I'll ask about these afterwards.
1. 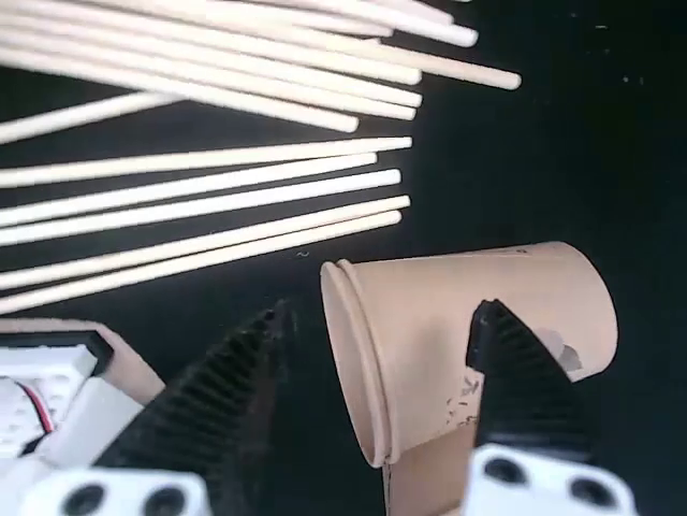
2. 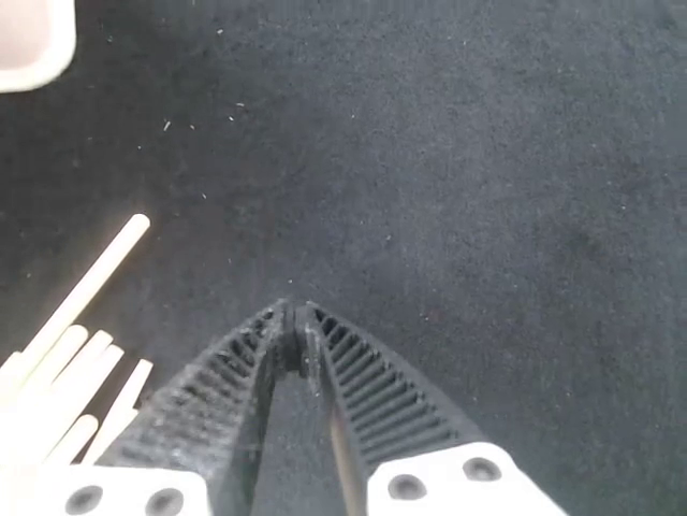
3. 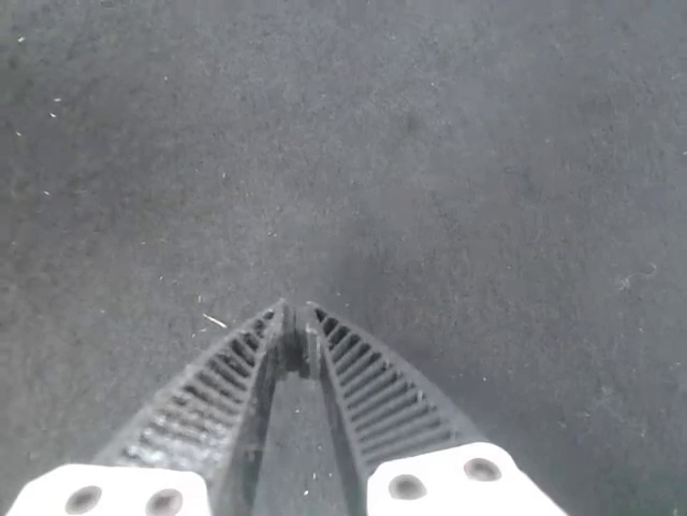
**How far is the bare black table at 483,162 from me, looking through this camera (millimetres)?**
168 millimeters.

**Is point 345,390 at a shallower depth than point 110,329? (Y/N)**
Y.

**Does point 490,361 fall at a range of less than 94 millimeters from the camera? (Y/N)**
N.

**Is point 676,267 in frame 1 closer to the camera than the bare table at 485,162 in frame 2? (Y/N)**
N.

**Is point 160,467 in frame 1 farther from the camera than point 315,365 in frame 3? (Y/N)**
N.

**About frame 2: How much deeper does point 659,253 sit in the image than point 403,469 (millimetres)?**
81 millimeters.

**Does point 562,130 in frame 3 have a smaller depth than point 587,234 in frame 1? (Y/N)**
Y.

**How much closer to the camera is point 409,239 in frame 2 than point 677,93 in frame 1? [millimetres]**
30 millimeters.

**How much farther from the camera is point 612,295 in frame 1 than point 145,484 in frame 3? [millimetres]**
147 millimeters.

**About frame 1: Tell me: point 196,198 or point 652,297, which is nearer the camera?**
Point 196,198.

